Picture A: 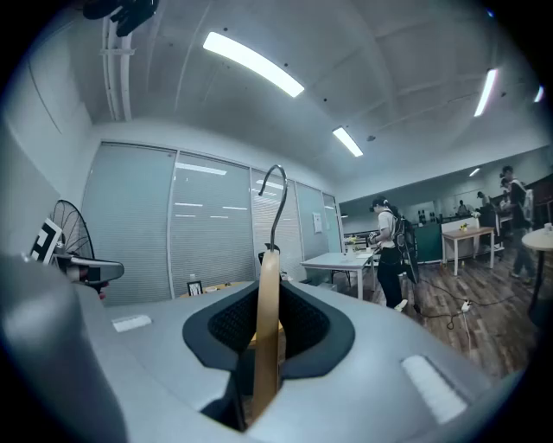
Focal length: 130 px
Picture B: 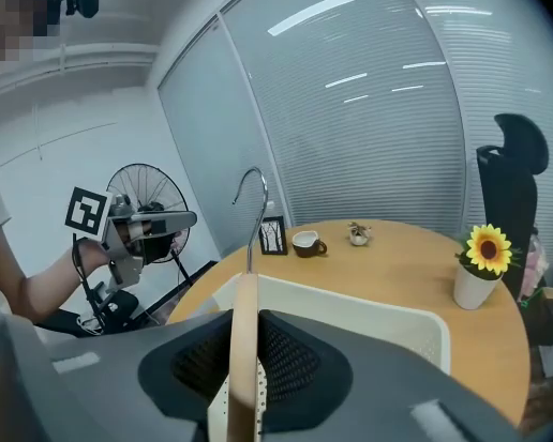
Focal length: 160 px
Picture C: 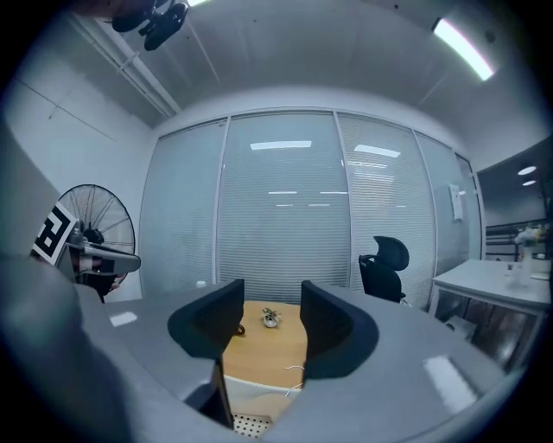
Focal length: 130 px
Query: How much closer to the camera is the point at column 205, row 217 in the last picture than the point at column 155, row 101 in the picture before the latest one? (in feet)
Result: 0.9 feet
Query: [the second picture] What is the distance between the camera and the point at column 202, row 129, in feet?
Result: 4.0 feet
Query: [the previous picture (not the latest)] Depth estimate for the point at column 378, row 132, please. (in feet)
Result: 2.3 feet
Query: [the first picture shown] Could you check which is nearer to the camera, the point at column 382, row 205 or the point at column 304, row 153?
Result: the point at column 382, row 205
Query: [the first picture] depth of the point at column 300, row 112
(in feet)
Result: 6.9 feet
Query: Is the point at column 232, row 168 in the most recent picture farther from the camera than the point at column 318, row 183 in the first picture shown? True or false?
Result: false
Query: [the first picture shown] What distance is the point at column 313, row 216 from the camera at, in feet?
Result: 9.4 feet
